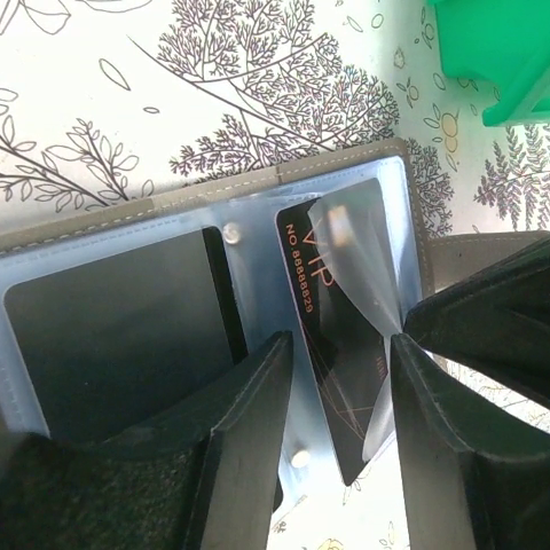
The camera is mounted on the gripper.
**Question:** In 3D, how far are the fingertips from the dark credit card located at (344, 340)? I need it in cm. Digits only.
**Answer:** 1.0

